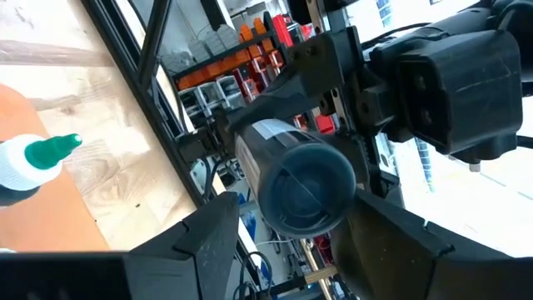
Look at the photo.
Measured against the claw, the green-tipped bottle at (37, 158) lies left.
The forward offset of the green-tipped bottle at (37, 158) from the gripper's fingertips along the tool axis is 2.9cm.
